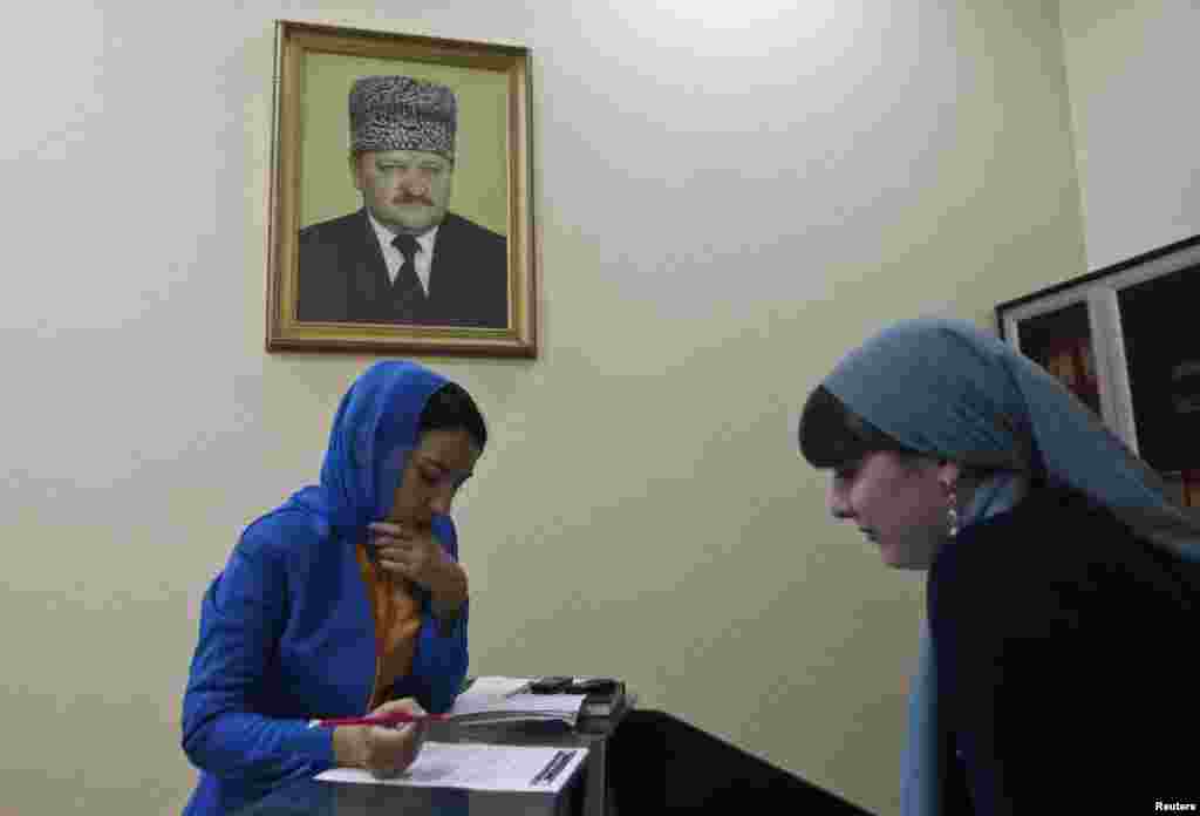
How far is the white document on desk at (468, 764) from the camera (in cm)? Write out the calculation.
Endpoints: (329, 769), (569, 778)
True size: about 23.8 cm
Size in pixels = sqrt((569 - 329)^2 + (778 - 769)^2) = 240 px
Focal length: about 790 px
Distance from the camera = focal length * true size / size in pixels = 790 * 23.8 / 240 = 78.3 cm
